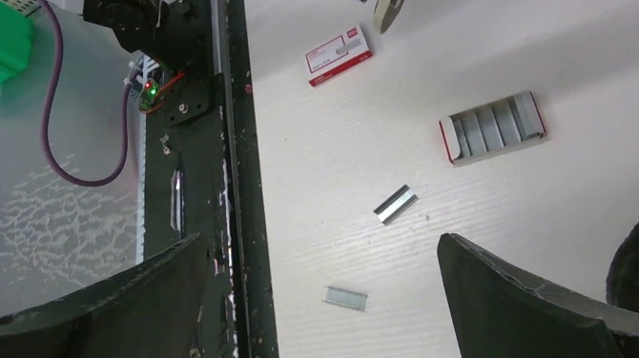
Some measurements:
teleop check: sideways distance from claw to the small red-edged box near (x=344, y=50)? Give it in millimeters.
Answer:
Right: 19 mm.
What is the remaining forward travel for the fingers to reach the small red-edged box? Give it in millimeters.
Answer:
283 mm.
